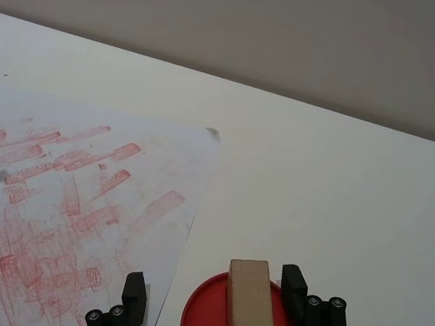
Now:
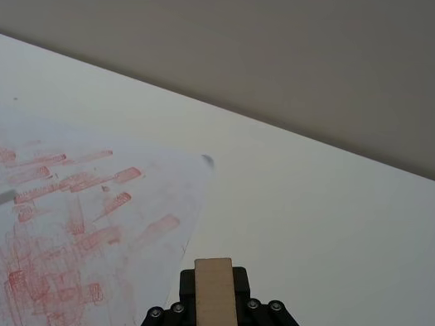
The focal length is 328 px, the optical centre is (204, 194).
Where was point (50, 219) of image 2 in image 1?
[44, 200]
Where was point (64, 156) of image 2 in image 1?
[58, 134]
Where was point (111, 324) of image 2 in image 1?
hidden
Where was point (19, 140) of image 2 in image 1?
[10, 118]
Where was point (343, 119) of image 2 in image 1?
[360, 84]
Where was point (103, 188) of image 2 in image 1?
[100, 166]
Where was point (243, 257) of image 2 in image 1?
[252, 236]
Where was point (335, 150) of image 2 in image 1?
[351, 119]
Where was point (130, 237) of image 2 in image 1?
[130, 216]
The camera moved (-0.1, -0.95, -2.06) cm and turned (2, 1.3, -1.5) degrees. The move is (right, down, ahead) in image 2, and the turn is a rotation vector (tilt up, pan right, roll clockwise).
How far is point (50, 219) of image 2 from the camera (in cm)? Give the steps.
Same point in image 1: (44, 200)
Lens distortion: small
With the camera's turn undone = (44, 200) rotated by (-2, -1.3, 1.5) degrees = (34, 207)
Shift in x = 34 − 50 = -16 px
Pixels from centre = 34 − 204 = -170 px
Depth = (focal length × move right − pixels from centre × move ahead) / shift = (328 × (-0.1) − (-170) × (-2.06)) / (-16) = (-32.8 − 350.2) / (-16) = -383 / (-16) = 23.9 cm
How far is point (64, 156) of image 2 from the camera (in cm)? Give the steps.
Same point in image 1: (58, 134)
Lens distortion: small
With the camera's turn undone = (58, 134) rotated by (-2, -1.3, 1.5) degrees = (51, 141)
Shift in y = 141 − 156 = -15 px
Pixels from centre = 141 − 194 = -53 px
Depth = (focal length × move down − pixels from centre × move ahead) / shift = (328 × (-0.95) − (-53) × (-2.06)) / (-15) = (-311.6 − 109.18) / (-15) = -420.78 / (-15) = 28.1 cm
